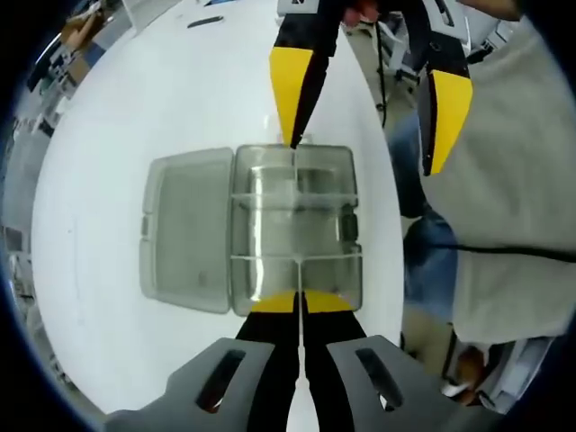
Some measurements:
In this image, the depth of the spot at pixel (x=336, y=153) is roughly 18.9 centimetres.
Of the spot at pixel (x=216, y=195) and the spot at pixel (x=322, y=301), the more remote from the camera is the spot at pixel (x=216, y=195).
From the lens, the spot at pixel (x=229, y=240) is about 15.7 centimetres away.
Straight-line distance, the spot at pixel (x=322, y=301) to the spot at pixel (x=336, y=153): 14.6 centimetres.
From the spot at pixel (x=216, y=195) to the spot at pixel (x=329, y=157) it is 12.9 centimetres.
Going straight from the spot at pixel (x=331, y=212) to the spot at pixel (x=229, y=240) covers 11.8 centimetres.
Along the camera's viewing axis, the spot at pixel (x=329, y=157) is 19.8 centimetres out.
